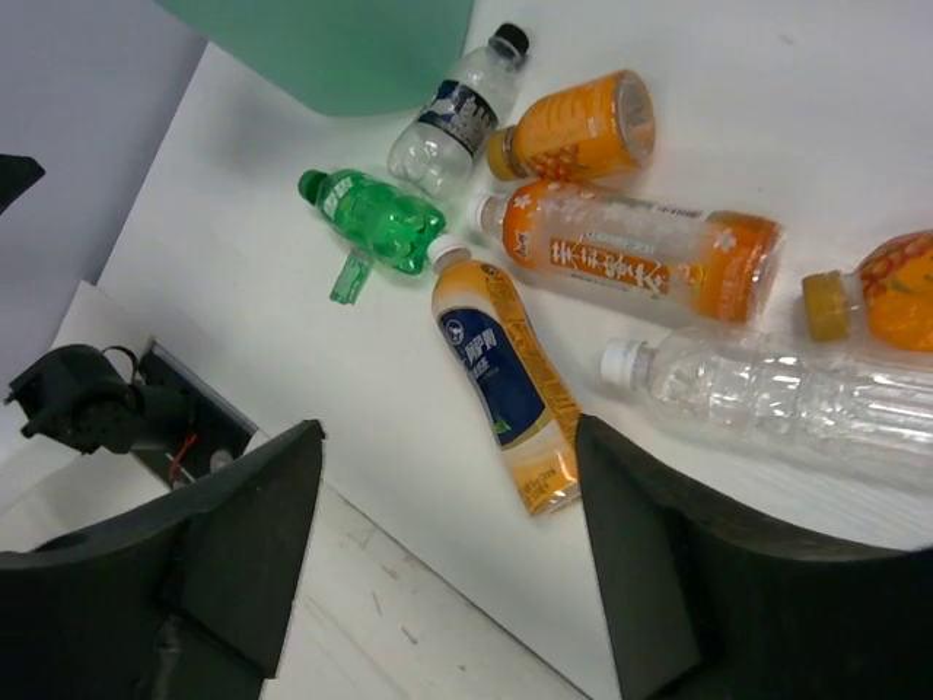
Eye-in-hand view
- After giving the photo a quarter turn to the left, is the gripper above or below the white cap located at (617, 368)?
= below
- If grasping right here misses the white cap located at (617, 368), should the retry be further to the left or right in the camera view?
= right
